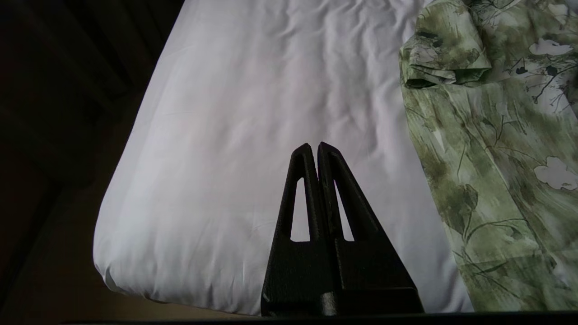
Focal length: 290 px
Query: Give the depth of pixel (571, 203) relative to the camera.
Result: Approx. 284 millimetres.
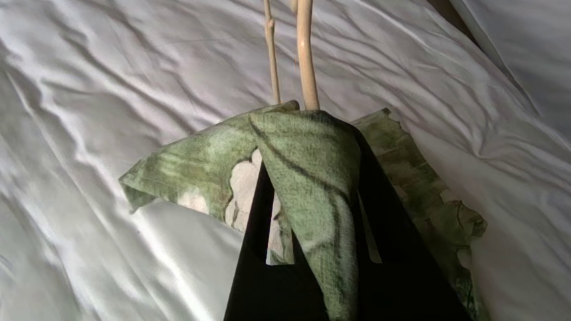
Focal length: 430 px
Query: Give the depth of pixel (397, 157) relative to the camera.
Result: Approx. 457 millimetres.
